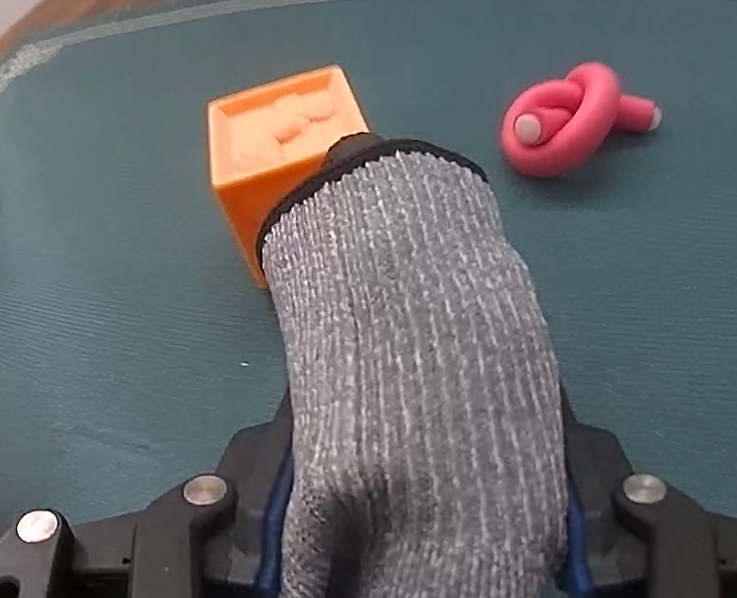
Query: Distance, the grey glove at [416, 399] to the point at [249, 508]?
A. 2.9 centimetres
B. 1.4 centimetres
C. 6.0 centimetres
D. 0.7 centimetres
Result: A
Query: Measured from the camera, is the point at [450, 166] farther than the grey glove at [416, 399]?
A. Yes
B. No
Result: A
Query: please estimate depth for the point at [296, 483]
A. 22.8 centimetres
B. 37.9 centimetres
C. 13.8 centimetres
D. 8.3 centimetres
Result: D
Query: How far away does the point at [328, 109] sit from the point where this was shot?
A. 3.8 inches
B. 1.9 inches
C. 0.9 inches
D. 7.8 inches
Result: D
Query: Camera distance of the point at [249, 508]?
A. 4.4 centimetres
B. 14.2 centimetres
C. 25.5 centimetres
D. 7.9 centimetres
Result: D
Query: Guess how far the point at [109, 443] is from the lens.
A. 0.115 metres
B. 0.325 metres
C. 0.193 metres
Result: C
